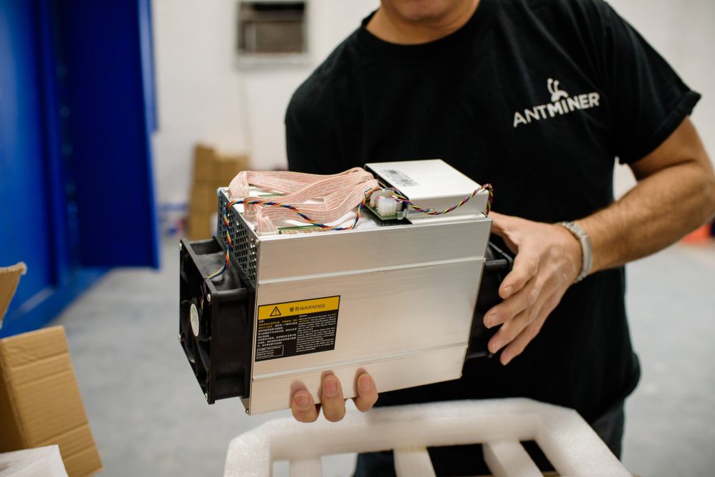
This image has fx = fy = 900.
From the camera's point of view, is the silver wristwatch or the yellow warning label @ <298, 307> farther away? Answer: silver wristwatch
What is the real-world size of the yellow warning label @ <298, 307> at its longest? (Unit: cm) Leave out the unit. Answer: 7
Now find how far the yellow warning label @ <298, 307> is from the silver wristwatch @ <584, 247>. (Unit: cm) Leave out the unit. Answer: 36
